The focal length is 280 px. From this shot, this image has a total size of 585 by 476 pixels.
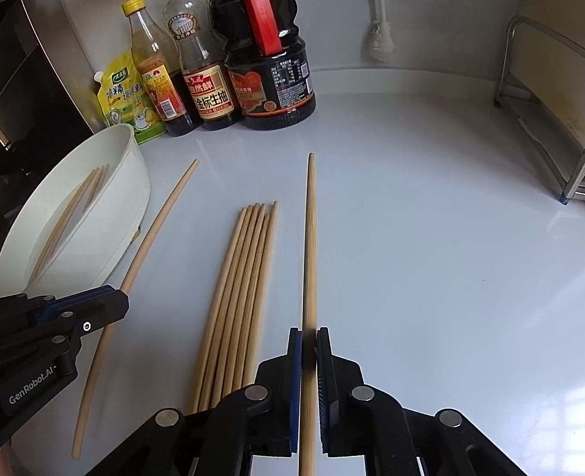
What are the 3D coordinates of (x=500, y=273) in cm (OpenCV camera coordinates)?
(16.3, 2.3, 17.6)

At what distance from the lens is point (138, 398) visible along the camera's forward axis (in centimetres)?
17.3

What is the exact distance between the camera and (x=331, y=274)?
0.207m

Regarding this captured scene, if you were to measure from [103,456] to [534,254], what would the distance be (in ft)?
1.355

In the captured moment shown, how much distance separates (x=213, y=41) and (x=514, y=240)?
0.399m

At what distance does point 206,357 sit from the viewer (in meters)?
0.182

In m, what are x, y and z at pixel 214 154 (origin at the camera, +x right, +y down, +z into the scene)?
(-0.100, -0.109, 0.344)

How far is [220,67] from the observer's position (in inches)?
12.37

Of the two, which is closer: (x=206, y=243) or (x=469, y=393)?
(x=469, y=393)

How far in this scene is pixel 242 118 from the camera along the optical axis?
0.387 meters

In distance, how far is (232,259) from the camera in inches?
9.02

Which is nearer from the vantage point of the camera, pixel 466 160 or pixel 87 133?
pixel 466 160

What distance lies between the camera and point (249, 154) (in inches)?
12.78

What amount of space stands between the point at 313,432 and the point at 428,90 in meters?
0.442

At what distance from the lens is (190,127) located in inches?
15.84

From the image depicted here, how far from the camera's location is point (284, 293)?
20.6 centimetres

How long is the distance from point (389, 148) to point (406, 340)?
0.205 meters

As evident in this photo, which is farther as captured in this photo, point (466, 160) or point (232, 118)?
point (232, 118)

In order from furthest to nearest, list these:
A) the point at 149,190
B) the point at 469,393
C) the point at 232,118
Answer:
the point at 232,118
the point at 149,190
the point at 469,393

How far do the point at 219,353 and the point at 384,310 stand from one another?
4.74 inches

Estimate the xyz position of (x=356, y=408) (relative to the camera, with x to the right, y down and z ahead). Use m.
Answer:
(0.018, 0.049, 0.069)

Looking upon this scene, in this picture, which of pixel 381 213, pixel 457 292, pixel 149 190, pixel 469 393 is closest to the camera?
pixel 469 393

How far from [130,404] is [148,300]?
95mm
